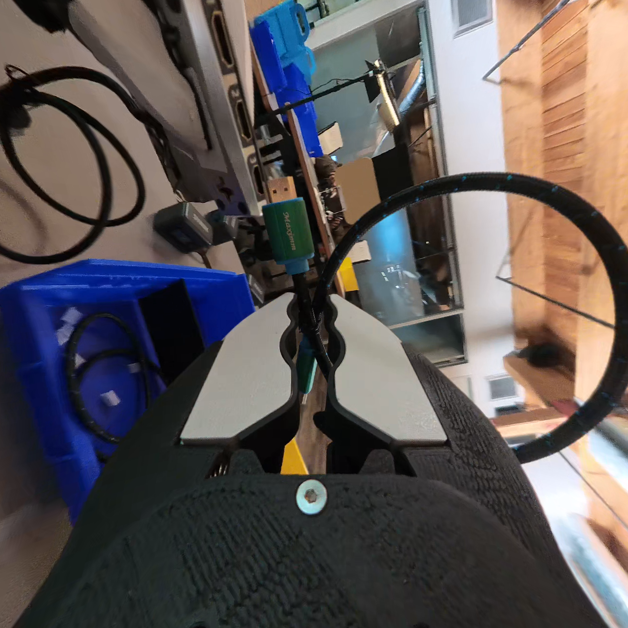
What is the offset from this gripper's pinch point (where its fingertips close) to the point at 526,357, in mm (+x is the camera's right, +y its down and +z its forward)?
(3303, 686, 3945)

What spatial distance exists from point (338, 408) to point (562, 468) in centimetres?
555.5

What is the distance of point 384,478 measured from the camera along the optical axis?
53 mm

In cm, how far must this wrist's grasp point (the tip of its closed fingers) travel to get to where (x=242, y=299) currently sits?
35.1

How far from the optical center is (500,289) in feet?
12.764

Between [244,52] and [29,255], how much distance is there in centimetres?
28.0

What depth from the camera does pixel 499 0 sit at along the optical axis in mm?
2743

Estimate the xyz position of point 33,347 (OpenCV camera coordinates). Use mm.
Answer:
(-213, 25, 200)

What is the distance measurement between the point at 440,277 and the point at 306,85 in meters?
3.095

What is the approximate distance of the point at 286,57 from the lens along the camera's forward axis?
66.93 inches

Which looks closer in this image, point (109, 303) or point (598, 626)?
point (598, 626)

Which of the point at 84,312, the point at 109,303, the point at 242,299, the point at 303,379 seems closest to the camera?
the point at 303,379

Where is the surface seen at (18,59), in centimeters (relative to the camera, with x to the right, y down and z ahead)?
(-32.0, -27.6, 28.5)

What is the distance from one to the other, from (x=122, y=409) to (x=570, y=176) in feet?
14.084

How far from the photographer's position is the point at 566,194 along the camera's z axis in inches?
3.31

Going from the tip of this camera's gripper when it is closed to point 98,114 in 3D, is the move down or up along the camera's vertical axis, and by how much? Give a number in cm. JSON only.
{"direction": "up", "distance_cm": 27.1}

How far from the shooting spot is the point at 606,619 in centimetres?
314.8

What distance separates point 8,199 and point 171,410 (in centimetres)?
33.3

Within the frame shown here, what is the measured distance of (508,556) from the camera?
1.69 inches

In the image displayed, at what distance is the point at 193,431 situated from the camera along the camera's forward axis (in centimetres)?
6.5

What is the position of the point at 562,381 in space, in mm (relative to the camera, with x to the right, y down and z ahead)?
(3303, 902, 3503)

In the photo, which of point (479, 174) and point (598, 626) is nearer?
point (598, 626)

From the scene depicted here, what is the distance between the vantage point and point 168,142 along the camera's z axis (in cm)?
15.5

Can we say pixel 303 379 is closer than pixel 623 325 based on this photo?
No

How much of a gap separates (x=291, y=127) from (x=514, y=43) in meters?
3.246

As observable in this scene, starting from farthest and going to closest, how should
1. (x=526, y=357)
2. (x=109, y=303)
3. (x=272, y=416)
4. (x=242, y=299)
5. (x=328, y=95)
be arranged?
(x=526, y=357) > (x=328, y=95) > (x=242, y=299) > (x=109, y=303) > (x=272, y=416)

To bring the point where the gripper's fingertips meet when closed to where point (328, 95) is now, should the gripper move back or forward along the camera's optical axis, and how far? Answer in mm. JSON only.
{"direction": "forward", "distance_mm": 3210}
